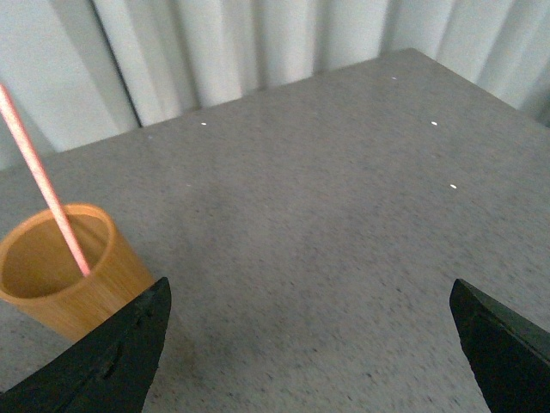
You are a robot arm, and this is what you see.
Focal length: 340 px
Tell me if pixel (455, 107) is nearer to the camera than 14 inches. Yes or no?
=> no
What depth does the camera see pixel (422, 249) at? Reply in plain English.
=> The photo places pixel (422, 249) at a depth of 14 inches.
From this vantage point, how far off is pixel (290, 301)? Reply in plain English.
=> In camera coordinates, pixel (290, 301) has a depth of 13 inches.
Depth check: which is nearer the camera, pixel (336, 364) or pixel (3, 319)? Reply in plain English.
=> Looking at pixel (336, 364) and pixel (3, 319), the camera sits closer to pixel (336, 364).
